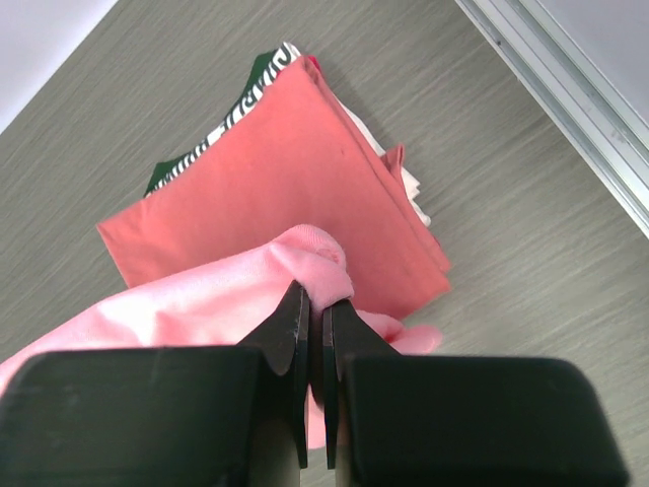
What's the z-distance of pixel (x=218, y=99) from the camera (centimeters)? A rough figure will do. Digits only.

42

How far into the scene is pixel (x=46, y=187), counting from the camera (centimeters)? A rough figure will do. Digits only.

50

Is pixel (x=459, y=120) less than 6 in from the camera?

no

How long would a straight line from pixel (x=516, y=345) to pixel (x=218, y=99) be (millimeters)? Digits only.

372

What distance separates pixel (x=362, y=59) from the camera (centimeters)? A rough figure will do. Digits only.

37

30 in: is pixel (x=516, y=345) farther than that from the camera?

no

